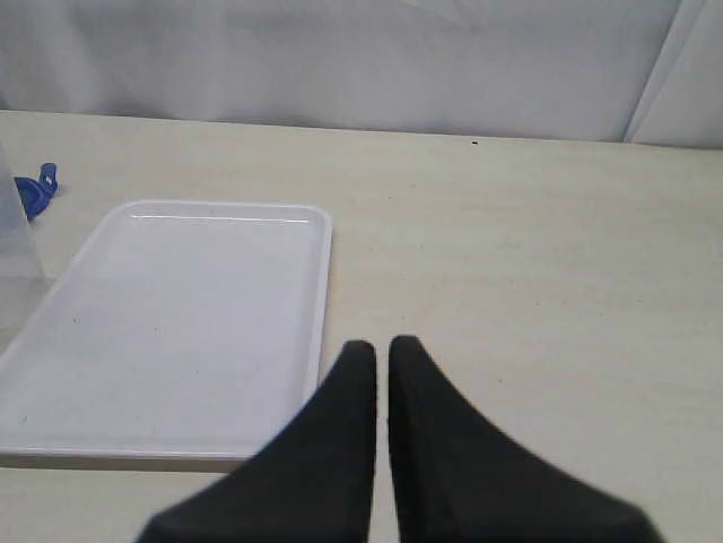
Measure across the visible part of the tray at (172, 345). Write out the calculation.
Real span ≈ 20.7 cm
Edge pixels: (25, 327), (321, 332)
Apparent span = √((321 - 25)² + (332 - 327)²) = 296 px
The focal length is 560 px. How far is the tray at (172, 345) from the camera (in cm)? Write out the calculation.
Distance = focal length × real span / apparent span = 560 × 20.7 / 296 = 39.2 cm
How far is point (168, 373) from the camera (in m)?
0.366
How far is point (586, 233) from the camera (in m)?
0.514
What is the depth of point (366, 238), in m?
0.501
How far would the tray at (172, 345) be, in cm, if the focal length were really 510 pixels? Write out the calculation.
Distance = focal length × real span / apparent span = 510 × 20.7 / 296 = 35.7 cm
